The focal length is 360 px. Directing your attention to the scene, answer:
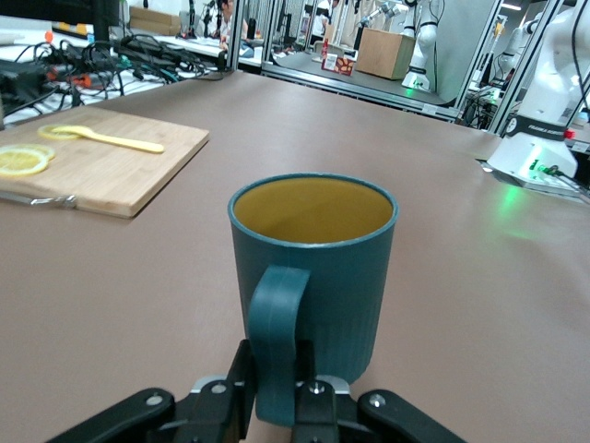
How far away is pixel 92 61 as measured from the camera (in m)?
0.865

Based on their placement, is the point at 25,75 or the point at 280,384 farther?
the point at 25,75

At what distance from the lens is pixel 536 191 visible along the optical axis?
0.854 m

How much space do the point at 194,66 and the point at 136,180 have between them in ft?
3.497

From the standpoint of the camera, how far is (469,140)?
1.250m

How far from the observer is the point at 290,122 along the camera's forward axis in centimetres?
94.0

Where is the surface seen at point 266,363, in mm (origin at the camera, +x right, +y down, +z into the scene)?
(-11, 50, 128)

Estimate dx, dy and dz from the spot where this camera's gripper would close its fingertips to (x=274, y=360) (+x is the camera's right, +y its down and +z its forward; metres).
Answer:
(0.002, -0.014, -0.037)

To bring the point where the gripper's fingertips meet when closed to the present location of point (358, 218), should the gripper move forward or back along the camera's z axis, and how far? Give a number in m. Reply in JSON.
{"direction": "forward", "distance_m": 0.025}

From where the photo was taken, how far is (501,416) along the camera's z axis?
0.266 meters

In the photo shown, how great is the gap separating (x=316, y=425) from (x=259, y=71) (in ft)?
7.147

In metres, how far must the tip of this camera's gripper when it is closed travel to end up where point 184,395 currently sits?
0.102

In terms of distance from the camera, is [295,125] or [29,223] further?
[295,125]

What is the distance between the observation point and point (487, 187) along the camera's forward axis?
2.595ft

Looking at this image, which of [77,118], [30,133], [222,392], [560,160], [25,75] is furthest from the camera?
[560,160]

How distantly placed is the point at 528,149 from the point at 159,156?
33.50 inches

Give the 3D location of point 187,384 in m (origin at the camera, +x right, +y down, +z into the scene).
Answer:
(-0.074, 0.106, 0.237)

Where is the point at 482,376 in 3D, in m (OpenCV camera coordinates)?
(0.155, 0.126, 0.298)

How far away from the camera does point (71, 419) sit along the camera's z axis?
20.4 cm

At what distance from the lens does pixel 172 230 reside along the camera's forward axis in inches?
15.41

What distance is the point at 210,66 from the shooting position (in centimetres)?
147.1

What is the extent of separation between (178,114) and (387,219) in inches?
28.65

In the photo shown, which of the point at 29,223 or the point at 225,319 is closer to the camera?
the point at 225,319

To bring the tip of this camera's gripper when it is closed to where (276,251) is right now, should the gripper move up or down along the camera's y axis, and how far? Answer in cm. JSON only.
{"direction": "up", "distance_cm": 5.3}

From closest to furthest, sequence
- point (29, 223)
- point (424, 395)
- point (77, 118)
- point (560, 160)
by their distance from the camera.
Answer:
point (424, 395) < point (29, 223) < point (77, 118) < point (560, 160)

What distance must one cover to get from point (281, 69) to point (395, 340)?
77.32 inches

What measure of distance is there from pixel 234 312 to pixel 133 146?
345mm
